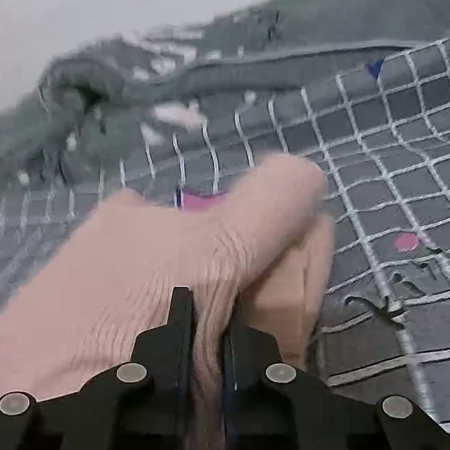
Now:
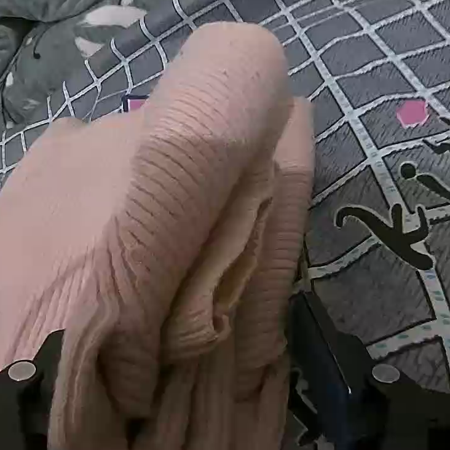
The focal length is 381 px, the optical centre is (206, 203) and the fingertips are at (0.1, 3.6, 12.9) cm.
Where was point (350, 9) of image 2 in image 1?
[374, 157]
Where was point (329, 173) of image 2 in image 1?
[343, 274]
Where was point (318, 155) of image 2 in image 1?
[336, 262]
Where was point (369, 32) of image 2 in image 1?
[386, 178]
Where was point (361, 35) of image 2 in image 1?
[379, 180]
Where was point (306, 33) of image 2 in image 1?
[338, 171]
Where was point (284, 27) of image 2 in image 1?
[321, 162]
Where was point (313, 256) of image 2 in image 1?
[326, 320]
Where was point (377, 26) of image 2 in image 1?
[393, 174]
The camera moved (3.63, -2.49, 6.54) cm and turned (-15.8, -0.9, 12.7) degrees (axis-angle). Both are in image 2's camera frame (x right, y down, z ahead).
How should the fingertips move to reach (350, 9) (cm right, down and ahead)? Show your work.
Match in image 1: (374, 157)
Lens distortion: too large to triangulate
Depth ≈ 24.7 cm
Right of the camera ≈ 10.9 cm
Down from the camera ≈ -14.7 cm
From the fingertips = (right, down, depth) − fingertips = (10.9, -14.7, 24.7) − (0.1, 3.6, 12.9) = (10.8, -18.3, 11.8) cm
Between the fingers? no
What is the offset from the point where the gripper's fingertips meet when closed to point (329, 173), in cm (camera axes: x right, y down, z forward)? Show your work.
Match in image 1: (343, 274)
Lens distortion: too large to triangulate
Depth ≈ 15.7 cm
Right of the camera ≈ 5.3 cm
Down from the camera ≈ -1.3 cm
From the fingertips = (right, down, depth) − fingertips = (5.3, -1.3, 15.7) − (0.1, 3.6, 12.9) = (5.2, -4.9, 2.8) cm
Between the fingers? no
